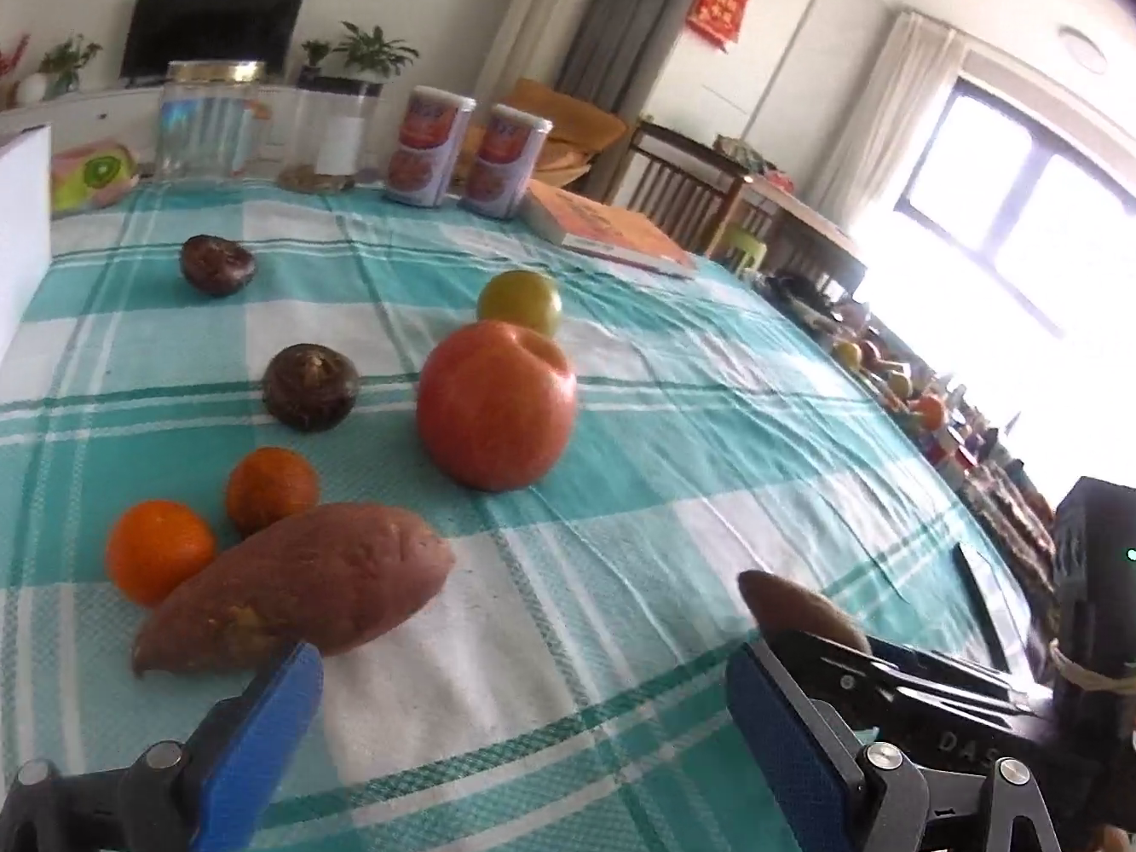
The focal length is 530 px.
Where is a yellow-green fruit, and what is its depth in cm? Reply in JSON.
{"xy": [521, 297], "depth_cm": 27.5}
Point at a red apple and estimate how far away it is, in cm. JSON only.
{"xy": [497, 385], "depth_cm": 18.3}
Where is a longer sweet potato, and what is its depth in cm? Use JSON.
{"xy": [337, 574], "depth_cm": 12.3}
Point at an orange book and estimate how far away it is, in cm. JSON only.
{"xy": [578, 223], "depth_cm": 50.3}
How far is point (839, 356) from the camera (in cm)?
76.4
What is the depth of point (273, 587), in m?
0.12
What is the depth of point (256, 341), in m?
0.23
